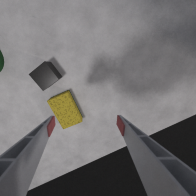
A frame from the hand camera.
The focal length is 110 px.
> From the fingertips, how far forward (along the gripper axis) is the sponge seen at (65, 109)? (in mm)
135 mm
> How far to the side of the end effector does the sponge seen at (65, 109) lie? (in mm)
left by 55 mm
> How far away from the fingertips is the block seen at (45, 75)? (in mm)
158 mm
